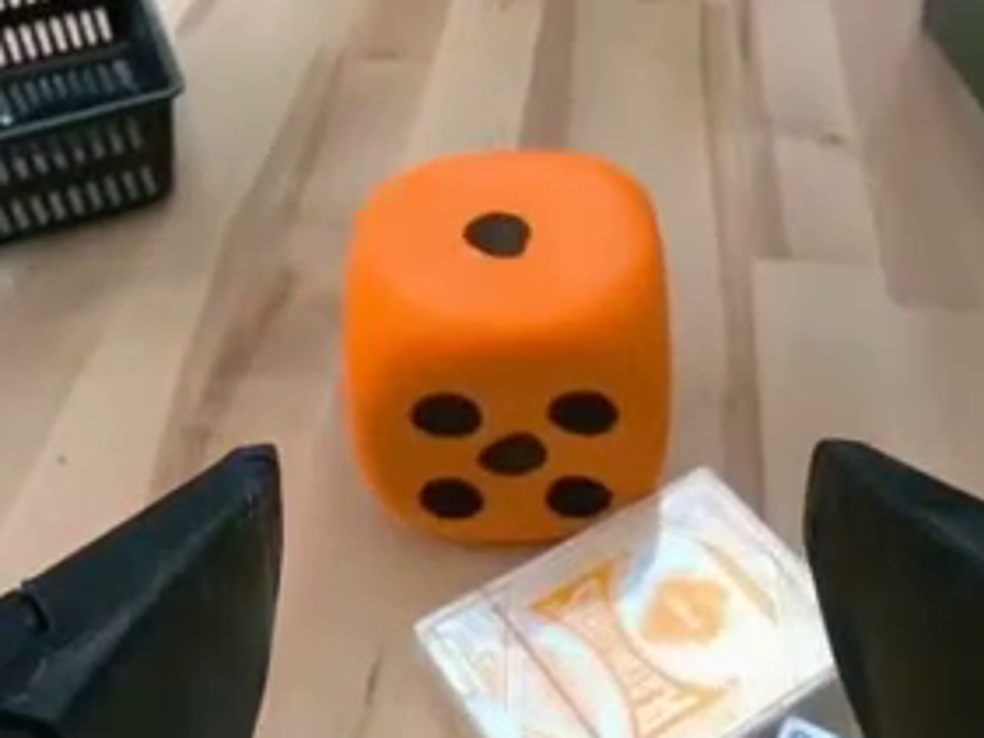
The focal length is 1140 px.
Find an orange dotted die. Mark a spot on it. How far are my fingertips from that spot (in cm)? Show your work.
Where the fingertips would meet: at (553, 488), depth ≈ 11.0 cm
Orange dotted die: at (502, 264), depth ≈ 27.8 cm
Ahead = object depth - fingertip depth = 27.8 - 11.0 = 16.8 cm
Right of the fingertips ≈ 0.3 cm
Down from the fingertips ≈ -2.5 cm
Distance = √(ahead² + right² + down²) = √(16.8² + 0.3² + (-2.5)²) = 17.0 cm
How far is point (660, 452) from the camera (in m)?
0.291
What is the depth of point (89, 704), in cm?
6.3
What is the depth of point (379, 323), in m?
0.272
